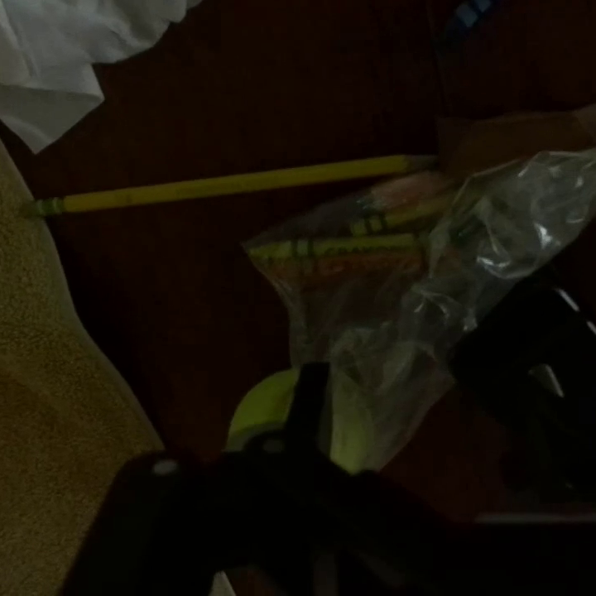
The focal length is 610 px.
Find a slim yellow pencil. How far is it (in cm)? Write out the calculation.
Position in the image: (396, 164)
Opposite edges: (34, 209), (434, 160)
Apparent size = √((434 − 34)² + (209 − 160)²) = 403 px
Real size ≈ 16.9 cm
Distance = focal length × real size ÷ apparent size = 610 × 16.9 ÷ 403 = 25.6 cm
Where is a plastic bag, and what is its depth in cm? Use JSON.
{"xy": [396, 263], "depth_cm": 22.6}
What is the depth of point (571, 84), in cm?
23.7
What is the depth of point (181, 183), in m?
0.256
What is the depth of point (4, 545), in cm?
32.8
